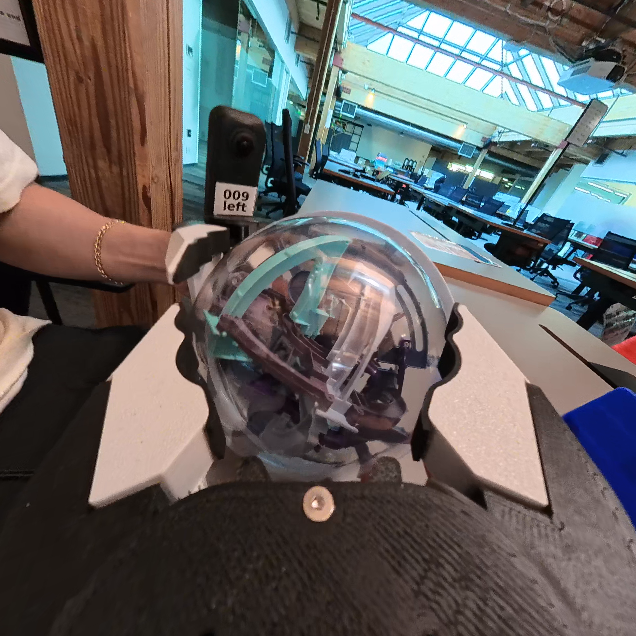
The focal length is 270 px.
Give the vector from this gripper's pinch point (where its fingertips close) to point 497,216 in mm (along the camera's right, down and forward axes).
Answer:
(3345, -1869, 4815)

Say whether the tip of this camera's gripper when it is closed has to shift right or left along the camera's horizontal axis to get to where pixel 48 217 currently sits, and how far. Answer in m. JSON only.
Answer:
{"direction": "left", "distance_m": 0.268}

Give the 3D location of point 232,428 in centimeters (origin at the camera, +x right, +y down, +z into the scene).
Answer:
(-4.2, 5.4, 13.2)

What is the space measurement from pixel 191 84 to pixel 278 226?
18.331 feet

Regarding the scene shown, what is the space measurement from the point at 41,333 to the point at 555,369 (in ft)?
2.279

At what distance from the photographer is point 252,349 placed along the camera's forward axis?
0.119m

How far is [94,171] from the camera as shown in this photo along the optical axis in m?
0.573

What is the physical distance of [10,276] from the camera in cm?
36.1

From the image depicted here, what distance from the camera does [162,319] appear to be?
4.19 inches

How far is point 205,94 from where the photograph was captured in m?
4.410

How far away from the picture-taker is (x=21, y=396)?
228 mm

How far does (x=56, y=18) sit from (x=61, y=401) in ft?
2.152

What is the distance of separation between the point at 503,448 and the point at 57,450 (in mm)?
104

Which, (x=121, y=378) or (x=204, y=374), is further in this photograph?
(x=204, y=374)

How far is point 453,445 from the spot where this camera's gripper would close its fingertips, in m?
0.105

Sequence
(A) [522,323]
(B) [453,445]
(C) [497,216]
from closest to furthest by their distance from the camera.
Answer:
1. (B) [453,445]
2. (A) [522,323]
3. (C) [497,216]

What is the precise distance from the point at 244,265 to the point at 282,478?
0.442 feet

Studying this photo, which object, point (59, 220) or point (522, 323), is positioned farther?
point (522, 323)

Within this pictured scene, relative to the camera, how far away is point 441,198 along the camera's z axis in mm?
4667

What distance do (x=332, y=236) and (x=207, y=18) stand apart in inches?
238.58

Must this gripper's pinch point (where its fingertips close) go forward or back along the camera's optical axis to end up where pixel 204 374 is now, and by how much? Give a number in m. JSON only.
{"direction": "back", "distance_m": 0.022}

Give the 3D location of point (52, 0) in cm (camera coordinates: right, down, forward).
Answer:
(-43.9, -52.4, 44.1)

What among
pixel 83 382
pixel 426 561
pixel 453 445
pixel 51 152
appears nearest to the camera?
pixel 426 561

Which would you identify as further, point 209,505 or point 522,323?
point 522,323

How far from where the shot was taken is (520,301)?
711 mm

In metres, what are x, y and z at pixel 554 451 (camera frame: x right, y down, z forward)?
(0.055, 0.031, 0.062)

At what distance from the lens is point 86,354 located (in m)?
0.281
